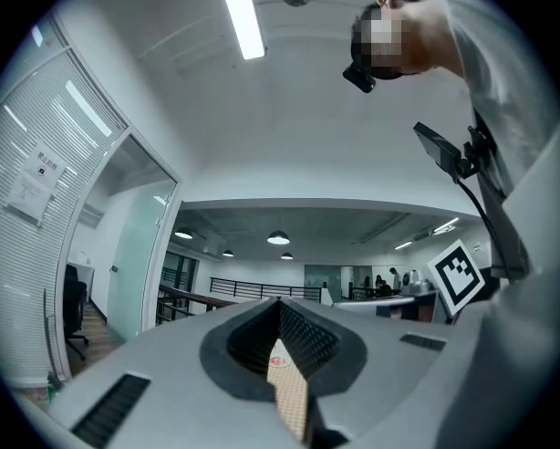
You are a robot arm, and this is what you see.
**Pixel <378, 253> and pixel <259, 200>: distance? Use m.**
Around 7.493 meters, point to point.

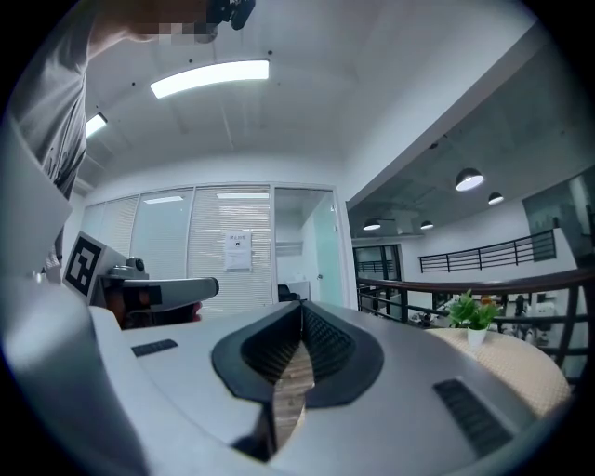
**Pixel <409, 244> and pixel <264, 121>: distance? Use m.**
Around 7.938 meters, point to point.

